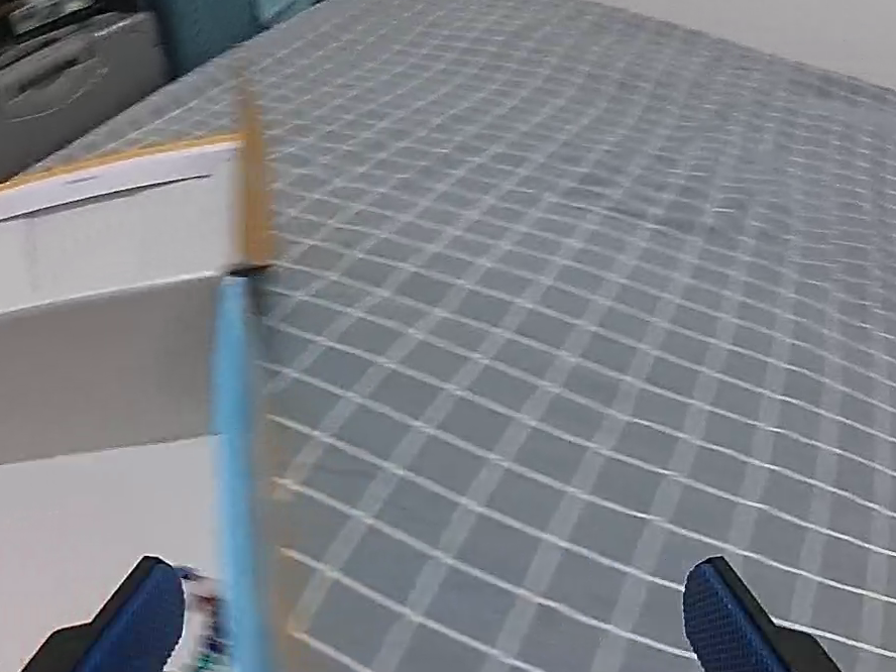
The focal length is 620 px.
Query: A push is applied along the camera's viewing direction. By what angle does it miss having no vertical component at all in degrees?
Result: 41 degrees
